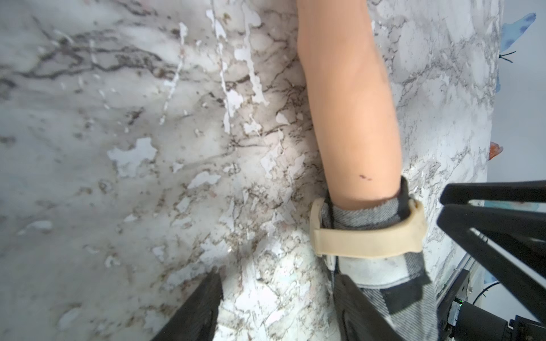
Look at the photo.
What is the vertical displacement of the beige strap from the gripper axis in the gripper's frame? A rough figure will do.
2 cm up
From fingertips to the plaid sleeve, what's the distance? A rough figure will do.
6 cm
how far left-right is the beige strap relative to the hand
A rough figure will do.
6 cm to the right
